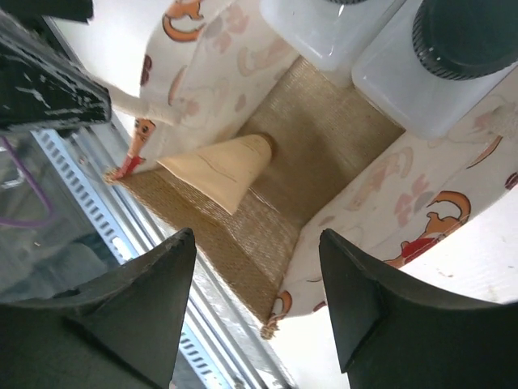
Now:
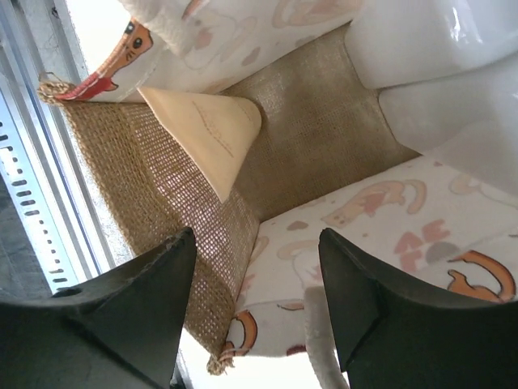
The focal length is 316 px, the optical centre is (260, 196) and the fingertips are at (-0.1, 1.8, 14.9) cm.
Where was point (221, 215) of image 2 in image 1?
[249, 226]
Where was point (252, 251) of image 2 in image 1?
[292, 250]
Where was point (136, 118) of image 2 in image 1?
[166, 174]
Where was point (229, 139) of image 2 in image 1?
[232, 170]
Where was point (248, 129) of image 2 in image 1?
[251, 157]
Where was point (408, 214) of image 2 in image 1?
[402, 178]
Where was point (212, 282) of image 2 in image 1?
[255, 271]
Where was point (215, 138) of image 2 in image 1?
[220, 173]
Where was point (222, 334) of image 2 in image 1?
[268, 309]
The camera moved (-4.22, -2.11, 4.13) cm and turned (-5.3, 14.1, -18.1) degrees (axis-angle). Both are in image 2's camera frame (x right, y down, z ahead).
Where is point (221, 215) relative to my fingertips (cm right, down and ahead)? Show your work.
Match in image 1: (249, 226)
Lens distortion: small
Without the rotation = (249, 226) rotated by (5.3, -14.1, 18.1) degrees = (166, 180)
Parallax in x = 166 - 221 = -55 px
Pixels from centre = 166 - 260 = -94 px
Depth = (focal length · move right - pixels from centre · move ahead) / parallax = (316 · (-4.22) - (-94) · 4.13) / (-55) = (-1333.52 - (-388.22)) / (-55) = -945.3 / (-55) = 17.2 cm
Right of the camera = (x - centre x) · depth / focal length = (221 - 260) · 17.2 / 316 = -2.1 cm
Down from the camera = (y - centre y) · depth / focal length = (215 - 196) · 17.2 / 316 = 1.0 cm
Offset = (right, down, depth) - fingertips = (-2.1, 1.0, 17.2) - (-0.1, 1.8, 14.9) = (-2.0, -0.8, 2.3) cm
Is that point where the fingertips would close? no
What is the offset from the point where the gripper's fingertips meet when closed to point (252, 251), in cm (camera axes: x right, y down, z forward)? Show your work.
Match in image 1: (292, 250)
Lens distortion: small
Without the rotation = (292, 250) rotated by (5.3, -14.1, 18.1) degrees = (201, 216)
Parallax in x = 201 - 252 = -51 px
Pixels from centre = 201 - 260 = -59 px
Depth = (focal length · move right - pixels from centre · move ahead) / parallax = (316 · (-4.22) - (-59) · 4.13) / (-51) = (-1333.52 - (-243.67)) / (-51) = -1089.85 / (-51) = 21.4 cm
Right of the camera = (x - centre x) · depth / focal length = (252 - 260) · 21.4 / 316 = -0.5 cm
Down from the camera = (y - centre y) · depth / focal length = (251 - 196) · 21.4 / 316 = 3.7 cm
Offset = (right, down, depth) - fingertips = (-0.5, 3.7, 21.4) - (-0.1, 1.8, 14.9) = (-0.4, 1.9, 6.5) cm
Is that point where the fingertips would close? no
